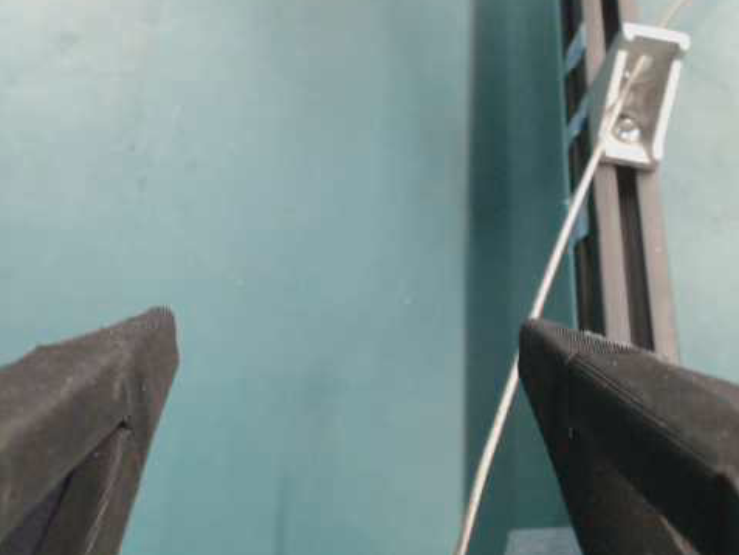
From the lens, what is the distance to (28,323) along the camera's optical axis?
26.8 cm

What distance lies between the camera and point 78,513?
0.131 metres

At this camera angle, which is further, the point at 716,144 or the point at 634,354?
the point at 716,144

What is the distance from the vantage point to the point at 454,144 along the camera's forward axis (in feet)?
1.089

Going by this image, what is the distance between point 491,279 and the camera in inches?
11.98

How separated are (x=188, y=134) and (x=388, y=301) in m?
0.085

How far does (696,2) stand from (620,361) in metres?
0.303

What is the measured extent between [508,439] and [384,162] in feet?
0.331

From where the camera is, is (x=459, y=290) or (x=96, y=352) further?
(x=459, y=290)

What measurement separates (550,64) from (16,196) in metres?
0.193

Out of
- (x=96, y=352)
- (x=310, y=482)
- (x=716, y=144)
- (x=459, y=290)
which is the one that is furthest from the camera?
(x=716, y=144)

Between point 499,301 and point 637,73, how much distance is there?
3.04 inches

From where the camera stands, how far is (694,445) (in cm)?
10.7

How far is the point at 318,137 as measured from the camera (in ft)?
1.061

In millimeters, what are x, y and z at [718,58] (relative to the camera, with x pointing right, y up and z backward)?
(132, 83, -381)

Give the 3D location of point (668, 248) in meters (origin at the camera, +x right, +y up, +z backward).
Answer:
(0.097, 0.009, -0.324)

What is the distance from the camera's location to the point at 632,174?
0.950ft

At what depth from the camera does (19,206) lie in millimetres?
288

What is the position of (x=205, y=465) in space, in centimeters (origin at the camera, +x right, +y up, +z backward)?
(-4.3, -4.9, -25.5)

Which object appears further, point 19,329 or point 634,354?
point 19,329

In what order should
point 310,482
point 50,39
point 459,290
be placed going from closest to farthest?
point 310,482 → point 459,290 → point 50,39

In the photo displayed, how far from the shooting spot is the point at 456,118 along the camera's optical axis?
13.34 inches

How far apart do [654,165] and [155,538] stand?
0.172 metres
